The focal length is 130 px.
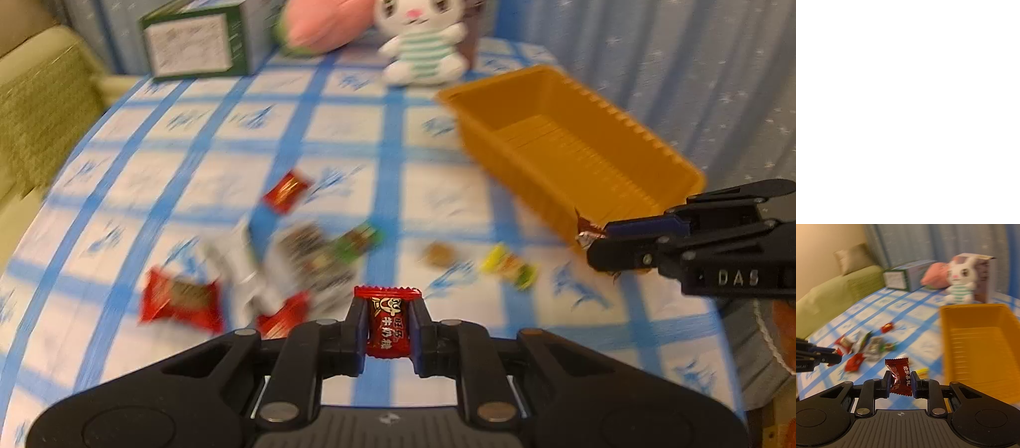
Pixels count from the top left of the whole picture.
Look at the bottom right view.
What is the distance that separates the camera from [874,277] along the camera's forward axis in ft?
4.325

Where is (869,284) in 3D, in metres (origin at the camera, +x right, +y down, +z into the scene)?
(-0.419, -0.573, 1.299)

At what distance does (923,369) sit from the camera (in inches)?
10.86

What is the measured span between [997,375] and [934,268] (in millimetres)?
529

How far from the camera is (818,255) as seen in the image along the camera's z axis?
1.122 meters

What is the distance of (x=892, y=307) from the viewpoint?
53.7 cm

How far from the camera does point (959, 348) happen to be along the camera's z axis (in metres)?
0.298

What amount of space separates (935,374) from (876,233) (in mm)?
1610

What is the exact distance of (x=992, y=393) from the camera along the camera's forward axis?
195 mm

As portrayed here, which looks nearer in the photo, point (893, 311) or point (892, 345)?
point (892, 345)

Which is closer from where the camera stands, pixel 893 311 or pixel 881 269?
pixel 893 311

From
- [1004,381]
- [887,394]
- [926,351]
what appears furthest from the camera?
[926,351]

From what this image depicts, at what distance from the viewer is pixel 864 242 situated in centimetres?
140.9

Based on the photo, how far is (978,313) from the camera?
0.322 meters

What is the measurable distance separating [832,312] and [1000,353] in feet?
5.111

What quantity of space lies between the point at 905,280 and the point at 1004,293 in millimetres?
517

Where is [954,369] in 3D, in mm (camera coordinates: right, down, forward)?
(99, 70, 255)
